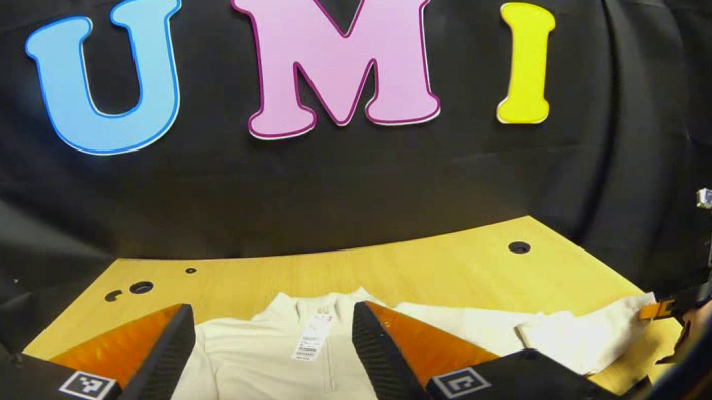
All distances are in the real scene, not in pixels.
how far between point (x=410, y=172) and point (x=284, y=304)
around 14.4in
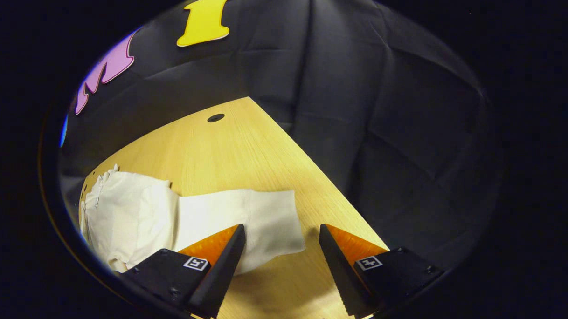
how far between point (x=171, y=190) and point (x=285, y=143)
around 8.4in
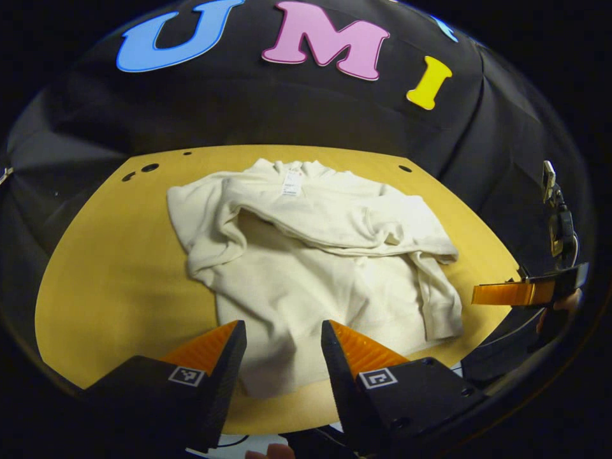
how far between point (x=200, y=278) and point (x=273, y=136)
around 21.4in
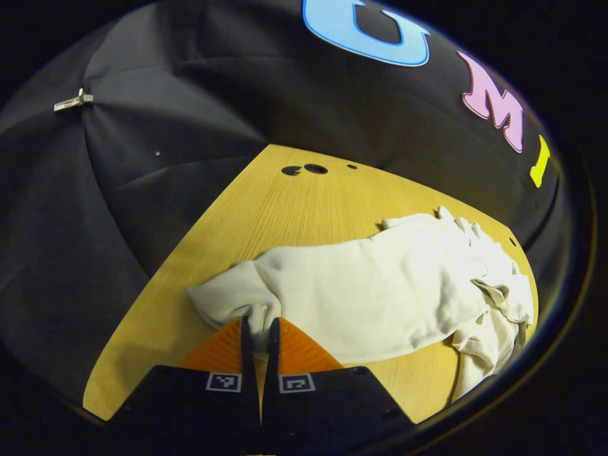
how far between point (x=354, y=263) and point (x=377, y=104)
around 16.2in
